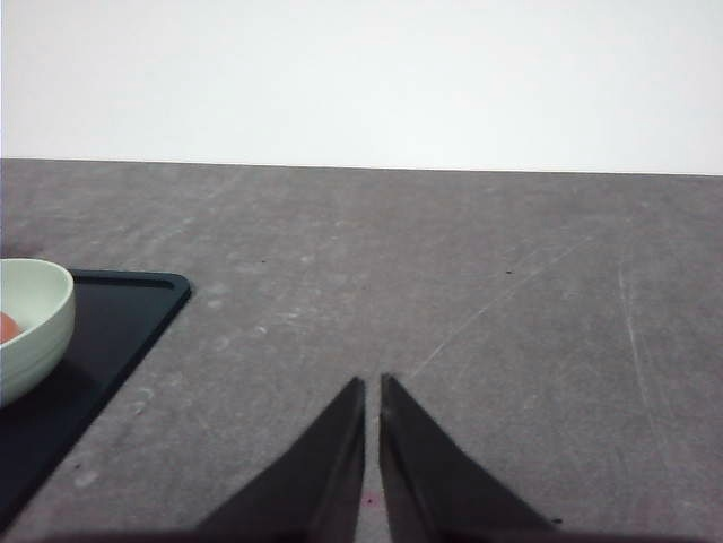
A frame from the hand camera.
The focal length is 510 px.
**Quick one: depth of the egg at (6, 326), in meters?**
The depth is 0.313 m.

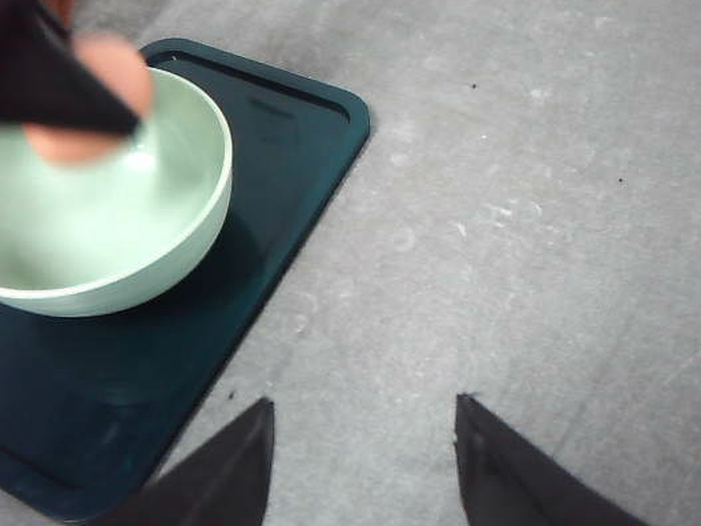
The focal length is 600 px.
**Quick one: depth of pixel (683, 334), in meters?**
The depth is 0.283 m.

